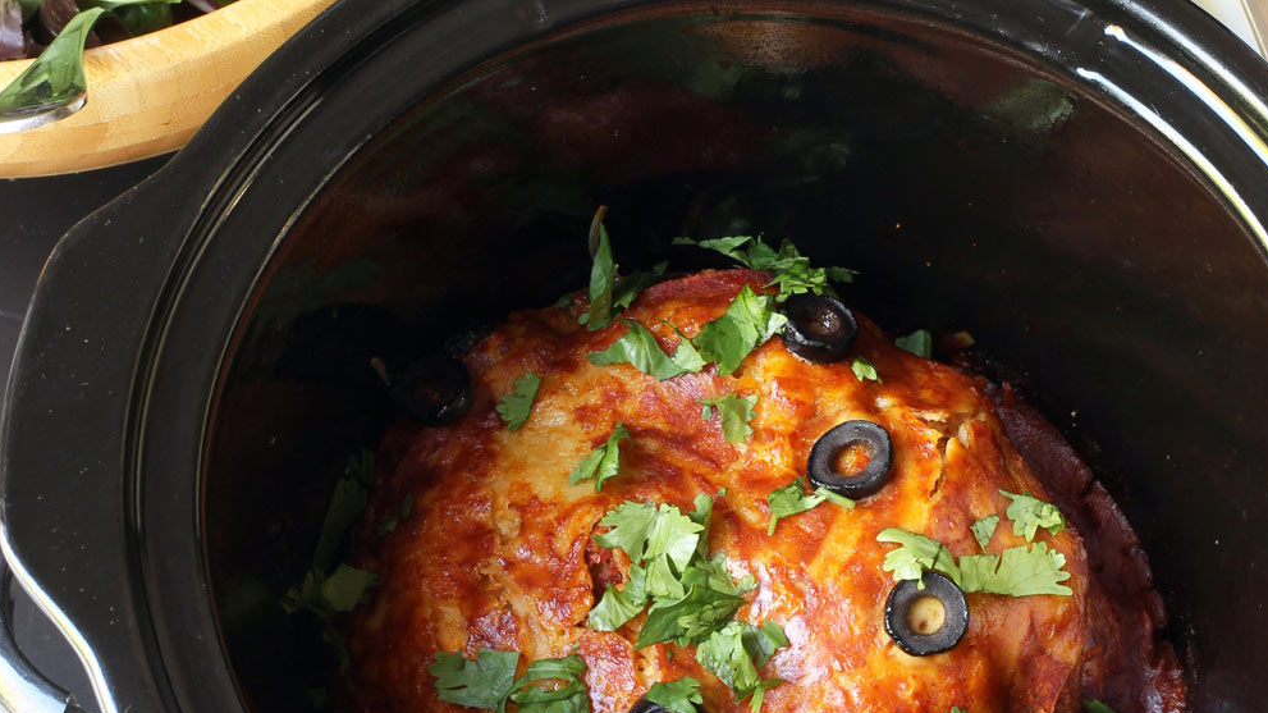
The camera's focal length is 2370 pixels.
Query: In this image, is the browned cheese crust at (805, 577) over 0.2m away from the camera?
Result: Yes.
